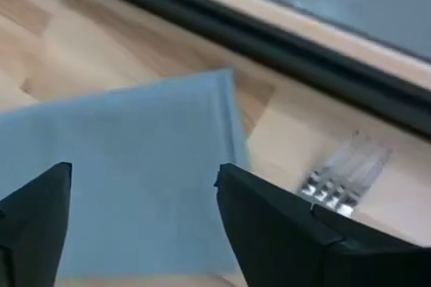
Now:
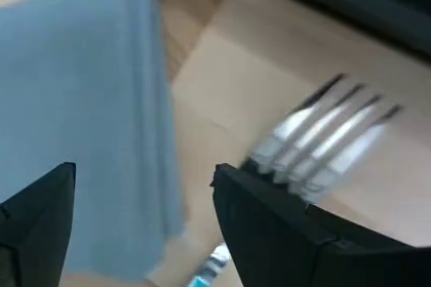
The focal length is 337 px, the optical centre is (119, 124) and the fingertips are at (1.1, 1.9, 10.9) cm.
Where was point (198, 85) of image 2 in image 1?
[264, 142]
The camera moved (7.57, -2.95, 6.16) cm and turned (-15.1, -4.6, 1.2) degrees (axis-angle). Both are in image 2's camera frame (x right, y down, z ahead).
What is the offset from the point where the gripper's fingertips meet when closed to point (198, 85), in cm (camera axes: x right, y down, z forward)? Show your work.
Match in image 1: (264, 142)
Lens distortion: small
Without the rotation = (264, 142) rotated by (15.1, 4.6, -1.2) degrees = (301, 47)
Disparity in x = 301 - 198 = 103 px
Pixels from centre = 301 - 119 = 182 px
Depth = (focal length * move right - pixels from centre * move ahead) / disparity = (337 * 7.57 - 182 * 6.16) / 103 = (2551.09 - 1121.12) / 103 = 1429.97 / 103 = 13.9 cm
Right of the camera = (x - centre x) * depth / focal length = (198 - 119) * 13.9 / 337 = 3.3 cm
Down from the camera = (y - centre y) * depth / focal length = (85 - 124) * 13.9 / 337 = -1.6 cm
From the fingertips = (right, down, depth) - fingertips = (3.3, -1.6, 13.9) - (1.1, 1.9, 10.9) = (2.2, -3.5, 3.0) cm
Between the fingers? no
